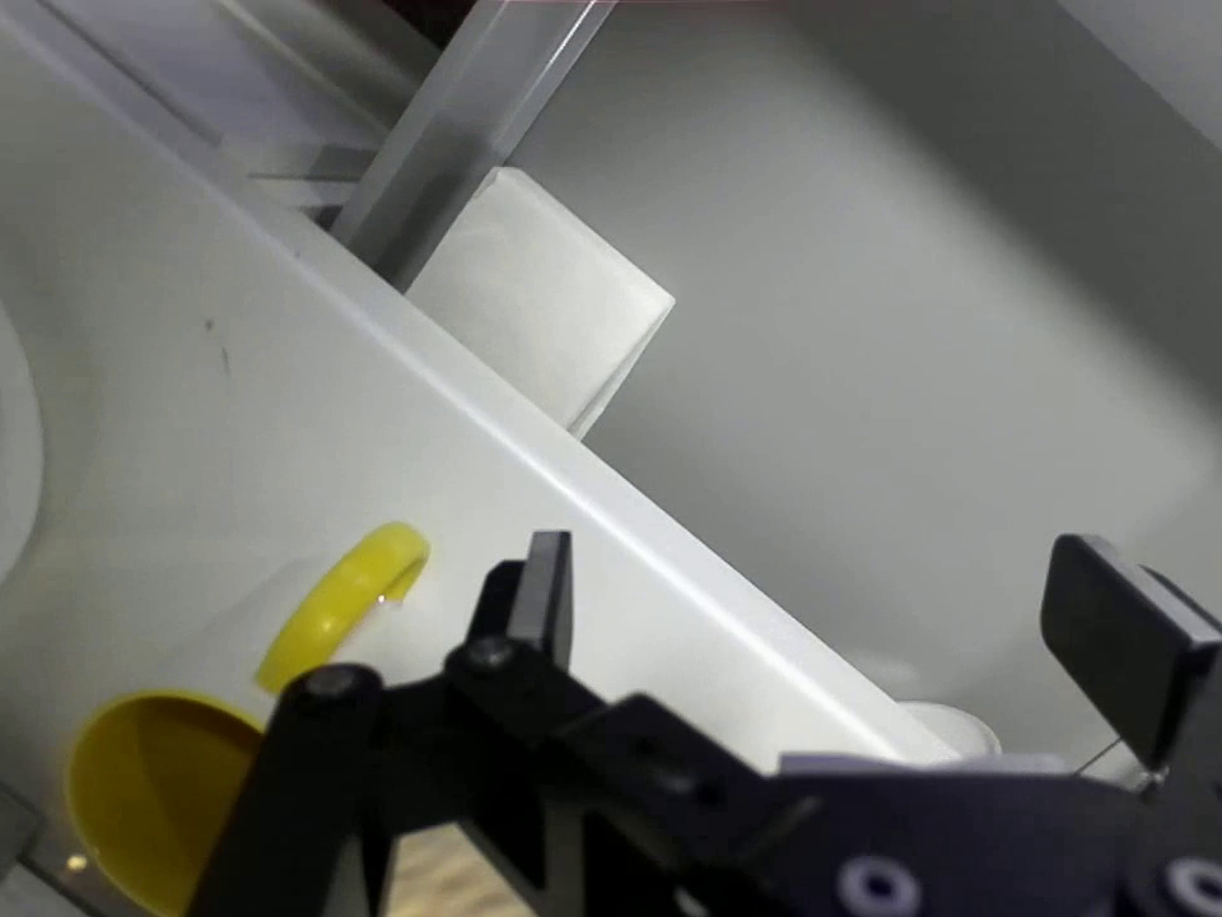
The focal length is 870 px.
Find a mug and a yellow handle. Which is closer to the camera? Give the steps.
Mug: pixel (134, 823), depth ≈ 29.6 cm
Yellow handle: pixel (372, 575), depth ≈ 25.7 cm
Comparison: 25.7 < 29.6
Answer: yellow handle
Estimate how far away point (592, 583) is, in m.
0.313
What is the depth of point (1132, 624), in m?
0.132
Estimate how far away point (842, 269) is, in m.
0.456
